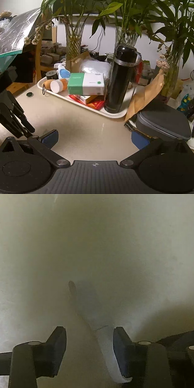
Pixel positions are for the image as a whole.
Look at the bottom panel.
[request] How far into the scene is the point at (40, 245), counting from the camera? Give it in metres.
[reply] about 0.194 m
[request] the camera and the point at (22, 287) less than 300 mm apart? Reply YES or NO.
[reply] YES
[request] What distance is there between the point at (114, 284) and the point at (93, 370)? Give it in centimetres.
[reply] about 7.7 cm
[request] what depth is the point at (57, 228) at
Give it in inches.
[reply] about 8.0 in
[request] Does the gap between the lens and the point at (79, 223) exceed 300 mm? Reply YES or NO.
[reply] NO
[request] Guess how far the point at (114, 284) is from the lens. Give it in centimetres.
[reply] about 20.4 cm
